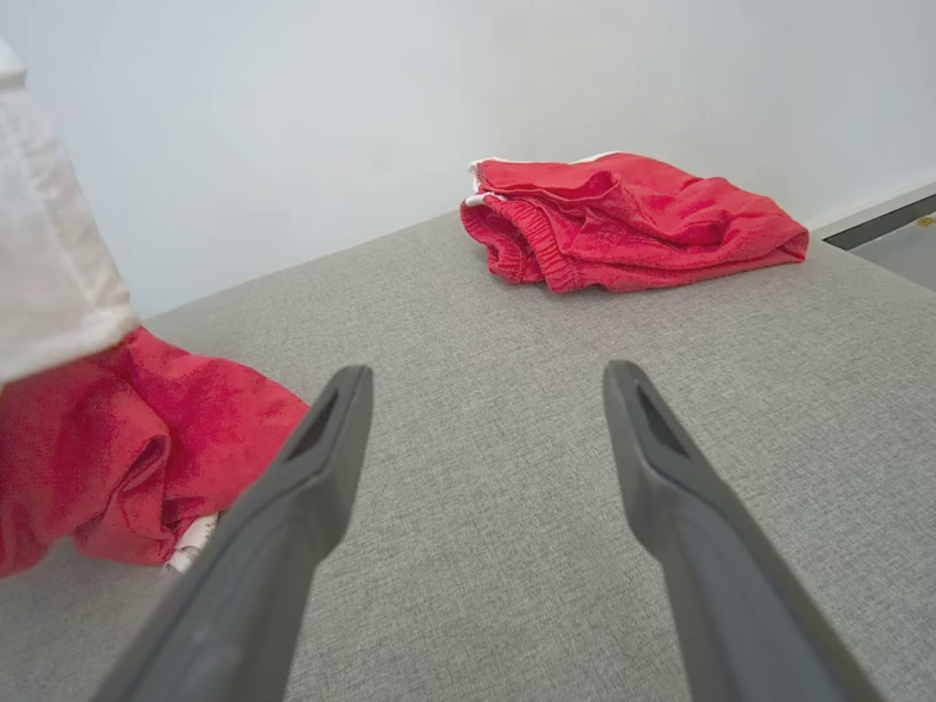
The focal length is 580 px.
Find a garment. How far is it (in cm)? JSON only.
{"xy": [610, 222], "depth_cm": 29.9}
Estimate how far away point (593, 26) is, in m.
0.623
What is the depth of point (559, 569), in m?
0.193
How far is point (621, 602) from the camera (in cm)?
18.0
